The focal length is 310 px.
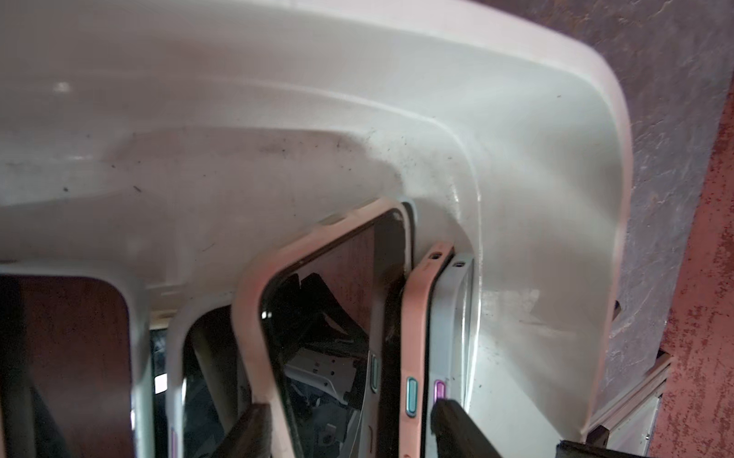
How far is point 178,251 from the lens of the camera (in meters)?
0.12

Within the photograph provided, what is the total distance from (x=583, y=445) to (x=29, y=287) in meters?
0.24

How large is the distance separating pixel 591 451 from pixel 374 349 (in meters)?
0.13

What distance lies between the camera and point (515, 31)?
0.272 feet

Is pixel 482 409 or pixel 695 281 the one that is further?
pixel 695 281

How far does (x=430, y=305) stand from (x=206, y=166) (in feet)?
0.37

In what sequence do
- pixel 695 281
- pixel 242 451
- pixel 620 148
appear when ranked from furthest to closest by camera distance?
pixel 695 281
pixel 620 148
pixel 242 451

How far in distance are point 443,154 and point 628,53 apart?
21.4 centimetres

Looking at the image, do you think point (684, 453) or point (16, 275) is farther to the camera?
point (684, 453)

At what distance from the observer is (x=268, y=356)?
0.09 metres

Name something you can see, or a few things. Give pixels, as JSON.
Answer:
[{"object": "tilted pink-cased phone", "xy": [335, 302]}]

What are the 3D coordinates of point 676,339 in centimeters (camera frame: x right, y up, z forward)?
(49.7, -16.8, 51.2)

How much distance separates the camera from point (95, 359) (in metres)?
0.09

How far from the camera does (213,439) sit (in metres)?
0.11

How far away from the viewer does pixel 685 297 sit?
49.6 cm

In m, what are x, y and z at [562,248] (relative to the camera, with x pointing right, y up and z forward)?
(0.099, -0.010, 0.161)

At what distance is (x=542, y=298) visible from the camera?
0.18 metres

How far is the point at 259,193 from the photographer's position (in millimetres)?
132
